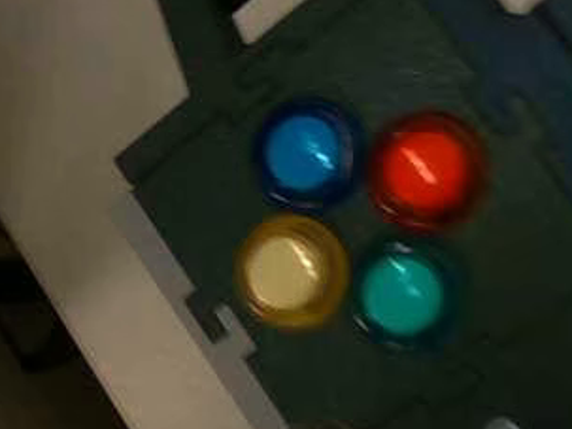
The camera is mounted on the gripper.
Operator: One person says the blue button near (308, 144) is left of the red button near (429, 148) in the camera view; another says right. Which word did the mistaken person use: left or right?
A: left
B: right
Robot: B: right
Operator: After rotating the image 180 degrees, does the blue button near (308, 144) appear to the left of the teal button near (403, 284)?
A: no
B: yes
Robot: A: no
Operator: Which direction, right or left, should a viewer glance to move from the red button near (429, 148) over to the yellow button near (291, 256) in this picture?
A: right
B: left
Robot: B: left
Operator: If each object's y is its pixel distance from the top edge of the image, which is farther from zero, the yellow button near (291, 256) or the red button near (429, 148)?
A: the red button
B: the yellow button
Robot: B: the yellow button
